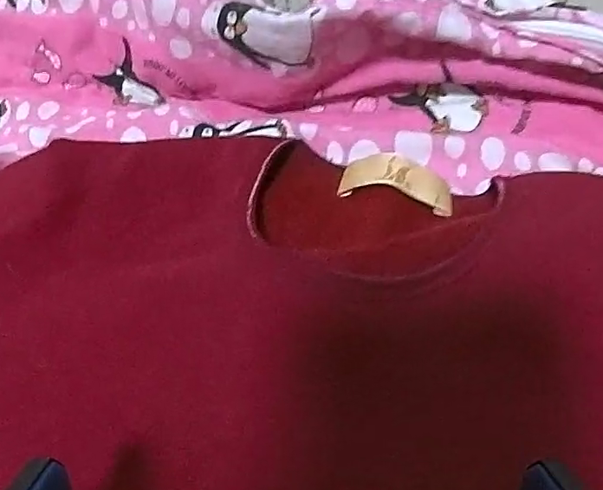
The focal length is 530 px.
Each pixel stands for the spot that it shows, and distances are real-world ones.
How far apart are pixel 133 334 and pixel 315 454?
6.9cm

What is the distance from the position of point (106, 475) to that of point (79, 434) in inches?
0.63

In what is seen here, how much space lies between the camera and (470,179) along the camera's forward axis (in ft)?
0.793

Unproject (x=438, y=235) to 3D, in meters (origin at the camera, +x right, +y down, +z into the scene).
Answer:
(0.048, -0.004, 0.183)

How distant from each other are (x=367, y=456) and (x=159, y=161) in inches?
6.51

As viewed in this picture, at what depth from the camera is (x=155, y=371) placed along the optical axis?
15.0cm

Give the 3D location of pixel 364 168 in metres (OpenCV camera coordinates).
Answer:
(0.027, -0.033, 0.226)

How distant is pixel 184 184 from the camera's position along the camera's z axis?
22.7 centimetres

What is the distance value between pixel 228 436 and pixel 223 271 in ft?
0.197

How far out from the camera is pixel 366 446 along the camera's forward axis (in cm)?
13.1

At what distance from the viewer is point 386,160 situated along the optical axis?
0.222m

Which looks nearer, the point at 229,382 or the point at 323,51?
the point at 229,382

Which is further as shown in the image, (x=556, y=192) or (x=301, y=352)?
(x=556, y=192)

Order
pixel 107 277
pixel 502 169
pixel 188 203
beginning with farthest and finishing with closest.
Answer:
pixel 502 169
pixel 188 203
pixel 107 277

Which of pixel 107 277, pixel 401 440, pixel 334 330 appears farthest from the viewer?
pixel 107 277

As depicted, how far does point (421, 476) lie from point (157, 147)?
18.9cm

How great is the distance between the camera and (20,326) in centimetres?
16.4

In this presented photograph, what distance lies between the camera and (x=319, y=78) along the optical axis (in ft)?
0.882

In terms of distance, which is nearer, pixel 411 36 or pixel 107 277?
pixel 107 277

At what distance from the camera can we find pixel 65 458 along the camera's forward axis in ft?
0.426

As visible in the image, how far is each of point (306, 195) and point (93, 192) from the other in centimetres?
9.5

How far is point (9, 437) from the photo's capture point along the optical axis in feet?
0.436

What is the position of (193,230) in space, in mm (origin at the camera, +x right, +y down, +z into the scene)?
(-41, -6, 204)
